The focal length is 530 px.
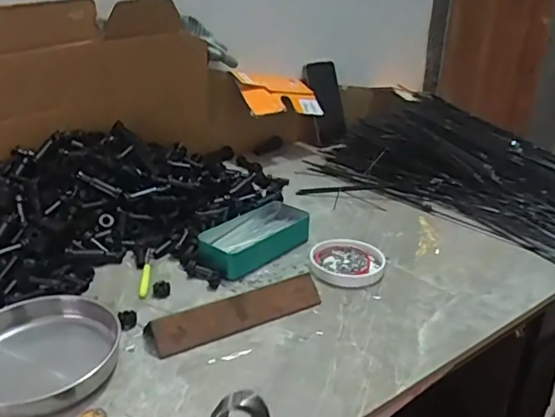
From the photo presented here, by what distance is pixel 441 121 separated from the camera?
1.014m

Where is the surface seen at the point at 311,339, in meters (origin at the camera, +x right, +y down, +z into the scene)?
(0.034, 0.131, 0.536)

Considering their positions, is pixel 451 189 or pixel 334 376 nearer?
pixel 334 376

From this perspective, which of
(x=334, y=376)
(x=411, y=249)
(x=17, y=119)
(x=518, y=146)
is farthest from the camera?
(x=518, y=146)

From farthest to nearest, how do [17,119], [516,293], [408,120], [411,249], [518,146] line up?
[408,120] → [518,146] → [17,119] → [411,249] → [516,293]

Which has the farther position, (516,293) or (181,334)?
(516,293)

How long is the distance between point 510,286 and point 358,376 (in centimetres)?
27.1

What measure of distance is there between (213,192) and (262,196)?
8.1 centimetres

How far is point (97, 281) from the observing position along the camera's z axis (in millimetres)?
618

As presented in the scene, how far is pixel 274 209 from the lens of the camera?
0.758 metres

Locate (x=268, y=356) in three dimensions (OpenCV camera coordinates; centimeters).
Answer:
(-0.8, 14.0, 50.9)

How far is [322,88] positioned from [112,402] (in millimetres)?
808

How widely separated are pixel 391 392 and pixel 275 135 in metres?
0.678

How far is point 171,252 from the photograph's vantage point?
0.671 meters

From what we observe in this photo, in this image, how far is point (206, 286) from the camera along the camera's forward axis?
61.3 centimetres

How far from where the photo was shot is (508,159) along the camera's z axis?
92.2cm

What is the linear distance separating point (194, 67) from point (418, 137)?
42.7cm

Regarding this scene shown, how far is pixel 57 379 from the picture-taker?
50.0 centimetres

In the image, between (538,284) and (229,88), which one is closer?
(538,284)

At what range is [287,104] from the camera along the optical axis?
102.5 centimetres

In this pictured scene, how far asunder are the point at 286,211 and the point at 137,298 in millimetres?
254

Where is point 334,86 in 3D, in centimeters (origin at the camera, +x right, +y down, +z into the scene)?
(11.9, -25.6, 112.5)

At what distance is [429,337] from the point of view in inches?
21.51
